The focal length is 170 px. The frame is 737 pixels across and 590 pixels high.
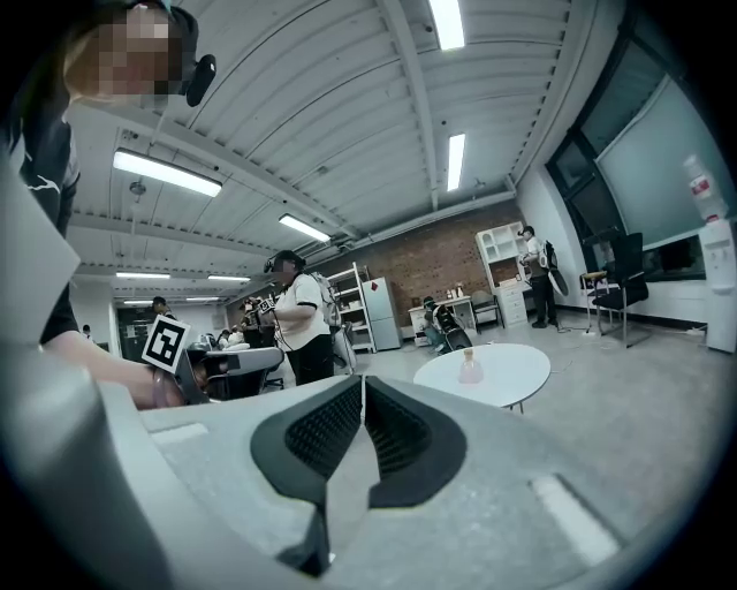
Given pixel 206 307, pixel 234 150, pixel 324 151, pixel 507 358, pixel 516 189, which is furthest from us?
pixel 206 307

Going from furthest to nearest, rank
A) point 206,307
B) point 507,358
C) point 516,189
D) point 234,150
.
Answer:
point 206,307, point 516,189, point 234,150, point 507,358

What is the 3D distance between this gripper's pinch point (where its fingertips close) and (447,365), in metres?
0.703

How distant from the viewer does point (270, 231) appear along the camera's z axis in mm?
3126

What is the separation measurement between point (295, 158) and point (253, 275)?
4244 mm

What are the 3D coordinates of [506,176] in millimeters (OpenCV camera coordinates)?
(2921, -2363, 2665)

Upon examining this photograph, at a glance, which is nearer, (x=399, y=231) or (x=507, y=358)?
(x=507, y=358)

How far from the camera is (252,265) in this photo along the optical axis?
4445 mm

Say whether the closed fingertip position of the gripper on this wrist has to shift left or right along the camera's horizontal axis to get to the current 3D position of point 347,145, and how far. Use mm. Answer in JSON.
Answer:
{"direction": "left", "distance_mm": 224}

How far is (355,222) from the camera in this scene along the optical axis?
3771 mm

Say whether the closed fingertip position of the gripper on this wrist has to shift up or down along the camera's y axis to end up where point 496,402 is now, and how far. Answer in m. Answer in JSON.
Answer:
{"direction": "down", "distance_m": 0.225}

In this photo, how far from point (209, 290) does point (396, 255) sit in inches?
226.15

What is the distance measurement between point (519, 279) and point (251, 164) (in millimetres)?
4833

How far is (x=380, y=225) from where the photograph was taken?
4.149 meters

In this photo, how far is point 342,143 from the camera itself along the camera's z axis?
1.683m

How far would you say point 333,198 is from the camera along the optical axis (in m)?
2.716

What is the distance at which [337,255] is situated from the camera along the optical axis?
180.37 inches

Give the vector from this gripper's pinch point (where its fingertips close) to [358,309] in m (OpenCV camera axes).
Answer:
(-0.159, 0.366, 3.574)

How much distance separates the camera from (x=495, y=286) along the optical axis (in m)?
3.112

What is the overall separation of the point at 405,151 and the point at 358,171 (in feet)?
2.348

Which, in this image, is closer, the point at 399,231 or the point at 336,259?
the point at 399,231

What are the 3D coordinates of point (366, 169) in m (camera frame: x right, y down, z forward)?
(0.005, -1.727, 2.217)

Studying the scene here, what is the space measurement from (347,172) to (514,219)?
140.82 inches

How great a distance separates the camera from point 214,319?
4.619 m

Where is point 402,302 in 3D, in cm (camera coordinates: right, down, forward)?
(83.2, 29.4, 395.3)

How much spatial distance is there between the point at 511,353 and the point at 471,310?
8.954 feet
